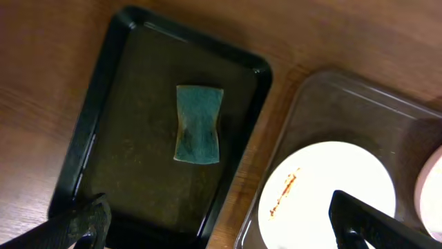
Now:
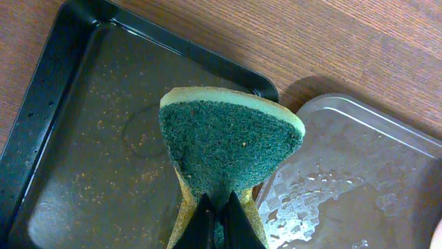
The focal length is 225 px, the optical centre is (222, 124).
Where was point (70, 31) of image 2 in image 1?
[116, 33]
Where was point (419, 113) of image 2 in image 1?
[392, 80]
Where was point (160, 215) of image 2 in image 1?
[187, 171]
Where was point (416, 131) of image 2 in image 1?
[388, 95]
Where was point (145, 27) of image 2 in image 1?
[169, 26]
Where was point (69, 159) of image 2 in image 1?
[117, 130]
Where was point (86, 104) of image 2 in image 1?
[127, 88]
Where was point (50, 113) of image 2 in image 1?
[103, 95]
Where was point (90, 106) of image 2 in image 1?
[130, 89]
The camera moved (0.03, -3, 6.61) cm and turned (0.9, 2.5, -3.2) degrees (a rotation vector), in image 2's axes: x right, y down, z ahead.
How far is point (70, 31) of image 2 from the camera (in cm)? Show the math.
In image 1: (116, 33)
Lens distortion: small
Without the rotation = (116, 33) rotated by (-0.9, -2.5, 3.2) degrees = (110, 29)
Disparity in x = 110 - 70 = 40 px
Pixels from centre = 110 - 222 = -112 px
Depth = (focal length * move right - pixels from centre * move ahead) / disparity = (225 * 0.03 - (-112) * 6.61) / 40 = (6.75 - (-740.32)) / 40 = 747.07 / 40 = 18.7 cm
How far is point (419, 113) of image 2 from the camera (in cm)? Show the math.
In image 1: (392, 80)
Lens distortion: small
Without the rotation = (392, 80) rotated by (-0.9, -2.5, 3.2) degrees = (379, 94)
Disparity in x = 379 - 419 = -40 px
Pixels from centre = 379 - 222 = 157 px
Depth = (focal length * move right - pixels from centre * move ahead) / disparity = (225 * 0.03 - 157 * 6.61) / (-40) = (6.75 - 1037.77) / (-40) = -1031.02 / (-40) = 25.8 cm
